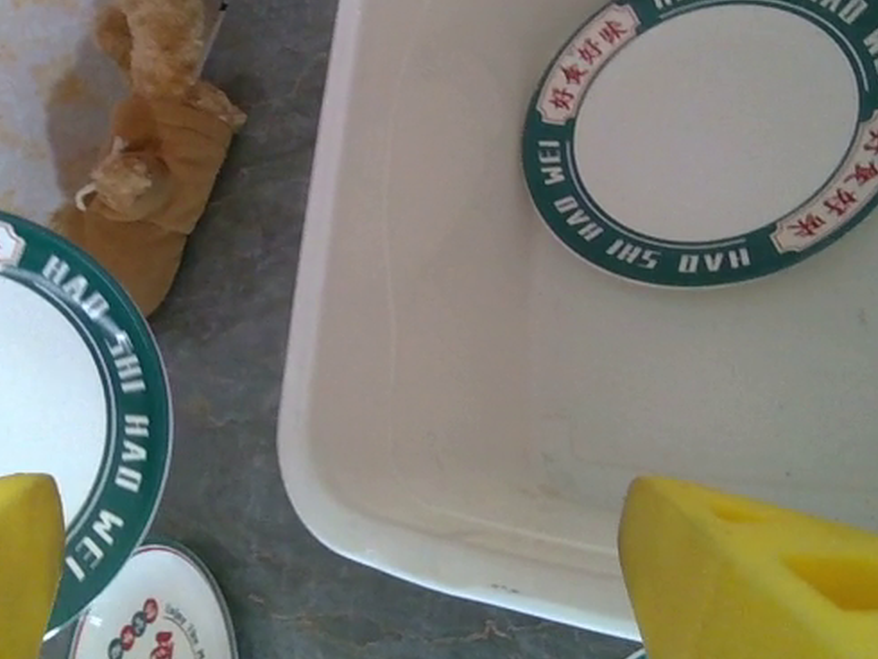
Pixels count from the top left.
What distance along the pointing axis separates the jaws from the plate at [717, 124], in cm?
26.9
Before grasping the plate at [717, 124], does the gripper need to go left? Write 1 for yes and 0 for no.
0
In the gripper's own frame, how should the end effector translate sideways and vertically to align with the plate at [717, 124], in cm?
18.7 to the right and 2.5 down
